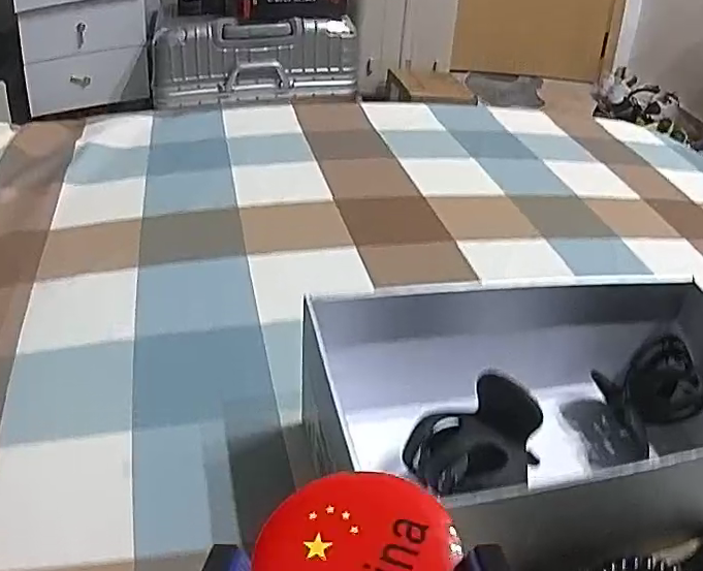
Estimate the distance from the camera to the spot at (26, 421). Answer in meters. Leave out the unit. 0.254
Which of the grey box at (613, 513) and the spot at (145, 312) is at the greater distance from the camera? spot at (145, 312)
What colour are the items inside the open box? Black
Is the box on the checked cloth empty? No, it holds some items.
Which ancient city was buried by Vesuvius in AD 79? Pompeii was buried by the eruption of Vesuvius in AD 79.
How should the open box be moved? Keep it upright and level.
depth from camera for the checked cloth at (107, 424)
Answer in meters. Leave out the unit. 0.256
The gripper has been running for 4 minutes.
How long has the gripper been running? The gripper has been running for 4 minutes.
